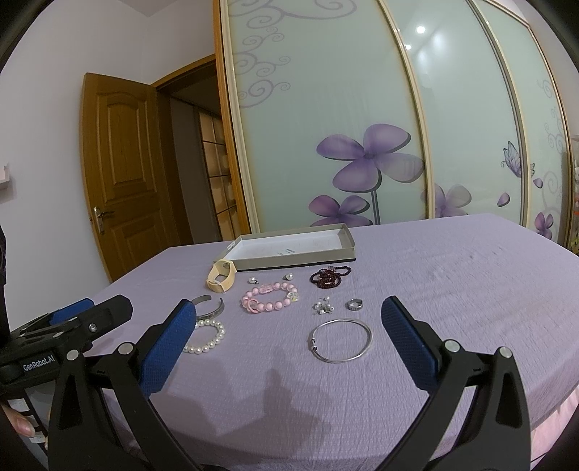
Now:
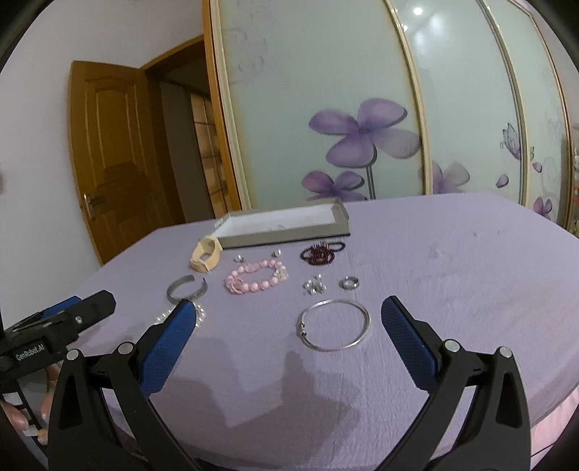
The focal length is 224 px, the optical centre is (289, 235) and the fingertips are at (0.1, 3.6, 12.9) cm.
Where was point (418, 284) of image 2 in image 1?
[415, 305]
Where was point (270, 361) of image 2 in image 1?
[285, 370]
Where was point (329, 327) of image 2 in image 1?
[336, 343]
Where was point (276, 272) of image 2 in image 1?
[288, 295]
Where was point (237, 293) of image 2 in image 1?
[253, 312]
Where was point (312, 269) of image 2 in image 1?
[320, 292]
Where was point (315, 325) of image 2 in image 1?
[324, 341]
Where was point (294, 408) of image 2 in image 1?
[306, 409]
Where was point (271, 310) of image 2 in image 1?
[285, 328]
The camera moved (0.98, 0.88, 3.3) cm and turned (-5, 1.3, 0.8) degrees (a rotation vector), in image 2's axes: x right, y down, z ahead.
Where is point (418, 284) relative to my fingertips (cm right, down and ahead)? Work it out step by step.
In image 1: (415, 305)
Lens distortion: too large to triangulate
Depth ≈ 22.7 cm
Right of the camera ≈ 15.3 cm
Down from the camera ≈ 5.8 cm
From the fingertips = (right, down, depth) - fingertips = (15.3, 5.8, 22.7) - (0.1, 3.6, 12.9) = (15.2, 2.2, 9.8) cm
Between the fingers? no
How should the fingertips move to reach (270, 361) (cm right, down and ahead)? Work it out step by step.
In image 1: (285, 370)
Lens distortion: too large to triangulate
Depth ≈ 17.2 cm
Right of the camera ≈ -1.6 cm
Down from the camera ≈ 10.9 cm
From the fingertips = (right, down, depth) - fingertips = (-1.6, 10.9, 17.2) - (0.1, 3.6, 12.9) = (-1.7, 7.3, 4.3) cm
Between the fingers? no
